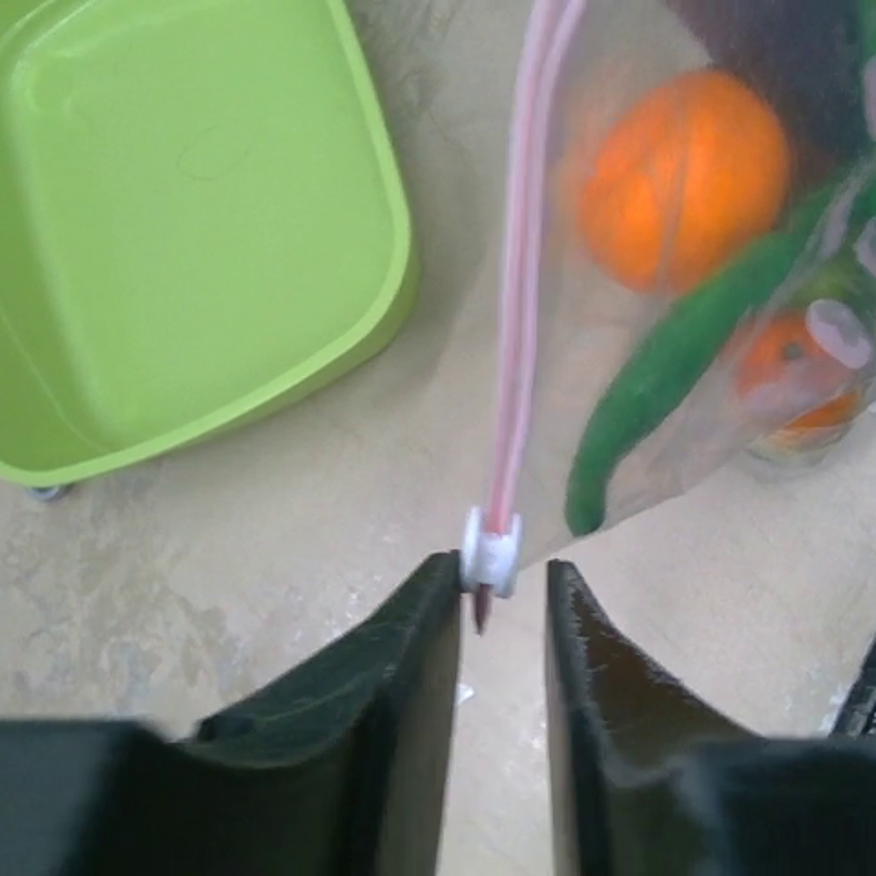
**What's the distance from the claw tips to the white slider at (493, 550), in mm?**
14

